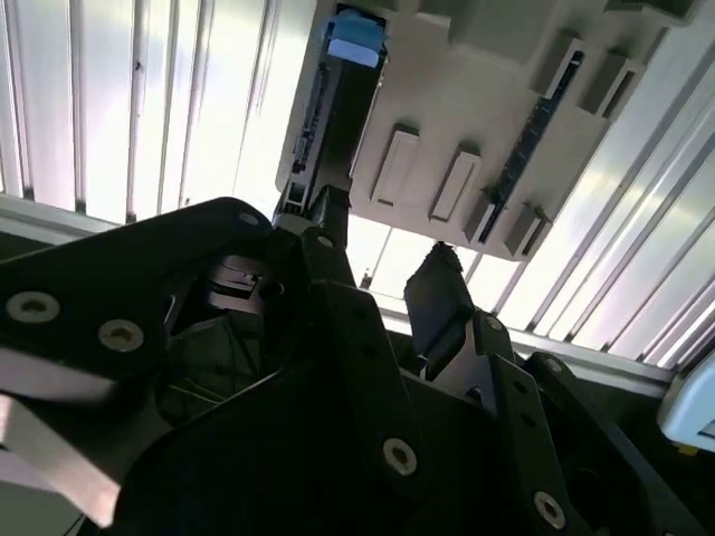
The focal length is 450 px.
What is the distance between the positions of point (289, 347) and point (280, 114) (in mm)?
252

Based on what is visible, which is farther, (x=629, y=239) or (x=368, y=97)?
(x=629, y=239)

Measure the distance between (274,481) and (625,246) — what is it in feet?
1.251

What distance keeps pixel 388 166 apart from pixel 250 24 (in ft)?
0.421

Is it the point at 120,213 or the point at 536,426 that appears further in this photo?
the point at 120,213

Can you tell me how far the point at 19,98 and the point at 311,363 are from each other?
1.155ft

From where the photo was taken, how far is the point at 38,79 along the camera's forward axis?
0.304 m

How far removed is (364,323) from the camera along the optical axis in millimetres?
87

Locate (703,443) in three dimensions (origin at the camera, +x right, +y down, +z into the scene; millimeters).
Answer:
(342, 175, 431)

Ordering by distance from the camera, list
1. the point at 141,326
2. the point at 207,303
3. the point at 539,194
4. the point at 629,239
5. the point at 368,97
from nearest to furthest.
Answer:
the point at 141,326, the point at 207,303, the point at 368,97, the point at 539,194, the point at 629,239

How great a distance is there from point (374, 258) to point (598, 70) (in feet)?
0.676

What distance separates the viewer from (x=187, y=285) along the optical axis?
0.290 ft

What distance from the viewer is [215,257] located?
92mm

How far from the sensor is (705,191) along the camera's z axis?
1.094 ft

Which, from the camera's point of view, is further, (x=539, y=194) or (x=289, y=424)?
(x=539, y=194)

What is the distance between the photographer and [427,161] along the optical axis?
0.319 m

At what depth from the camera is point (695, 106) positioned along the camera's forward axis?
0.302 m

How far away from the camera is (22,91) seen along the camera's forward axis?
308 millimetres

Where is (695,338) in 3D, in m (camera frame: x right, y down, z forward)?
(0.316, 0.068, 0.406)

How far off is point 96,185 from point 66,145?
0.035 meters

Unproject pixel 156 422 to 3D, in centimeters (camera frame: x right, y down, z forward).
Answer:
(-2.9, 2.3, 6.4)

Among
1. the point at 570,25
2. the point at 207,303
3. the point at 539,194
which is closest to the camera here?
the point at 207,303

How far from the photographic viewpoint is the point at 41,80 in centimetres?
30.4
